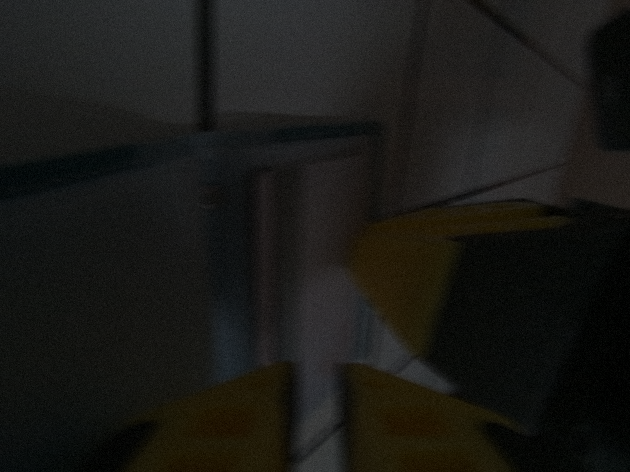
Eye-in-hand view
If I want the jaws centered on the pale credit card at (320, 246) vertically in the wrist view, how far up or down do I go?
up by 1.5 cm
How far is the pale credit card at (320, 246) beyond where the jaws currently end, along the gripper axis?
around 4.1 cm
